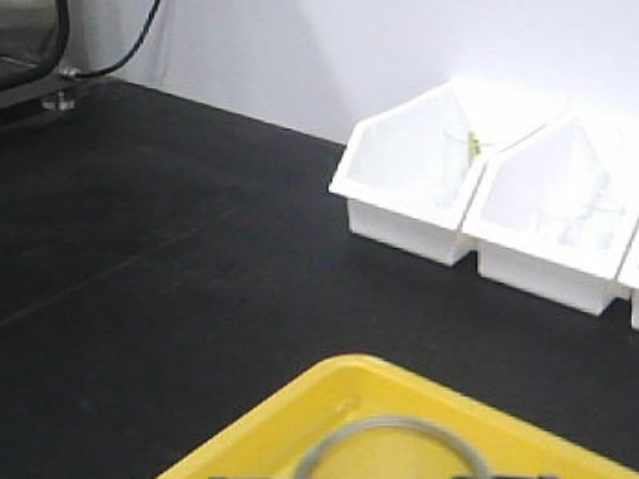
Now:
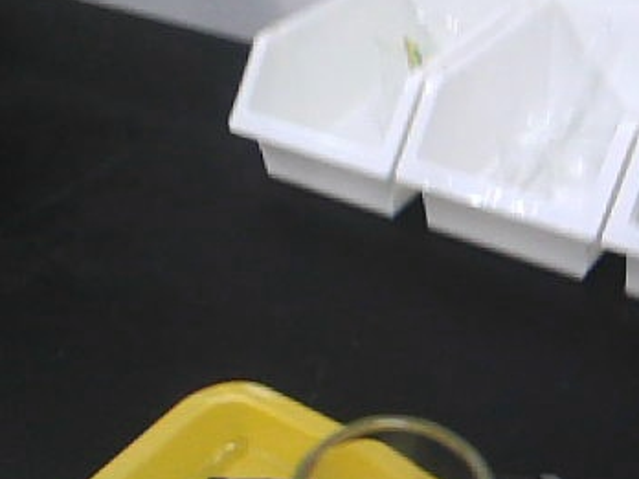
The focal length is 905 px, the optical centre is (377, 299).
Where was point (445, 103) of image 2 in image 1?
[500, 180]
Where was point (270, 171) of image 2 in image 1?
[353, 228]
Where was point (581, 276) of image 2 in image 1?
[597, 313]
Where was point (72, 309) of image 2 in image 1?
[211, 309]
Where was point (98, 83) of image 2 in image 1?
[202, 157]
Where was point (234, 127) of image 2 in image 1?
[333, 189]
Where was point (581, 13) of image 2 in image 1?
[597, 130]
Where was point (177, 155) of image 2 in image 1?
[275, 212]
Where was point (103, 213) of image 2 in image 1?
[224, 248]
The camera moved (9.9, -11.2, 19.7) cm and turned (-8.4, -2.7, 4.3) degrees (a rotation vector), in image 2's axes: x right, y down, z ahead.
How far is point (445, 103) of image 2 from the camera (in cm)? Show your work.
Match in image 1: (500, 180)
Lens distortion: small
With the camera's turn undone = (500, 180) rotated by (8.4, 2.7, -4.3) degrees = (534, 29)
Parallax in x = 534 - 445 = 89 px
Pixels from centre = 534 - 377 = 157 px
Depth = (focal length * move right - pixels from centre * move ahead) / parallax = (905 * 9.9 - 157 * 19.7) / 89 = (8959.5 - 3092.9) / 89 = 5866.6 / 89 = 65.9 cm
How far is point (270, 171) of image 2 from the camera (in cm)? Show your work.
Match in image 1: (353, 228)
Lens distortion: small
With the camera's turn undone = (353, 228) rotated by (8.4, 2.7, -4.3) degrees = (385, 93)
Parallax in x = 385 - 270 = 115 px
Pixels from centre = 385 - 377 = 8 px
Depth = (focal length * move right - pixels from centre * move ahead) / parallax = (905 * 9.9 - 8 * 19.7) / 115 = (8959.5 - 157.6) / 115 = 8801.9 / 115 = 76.5 cm
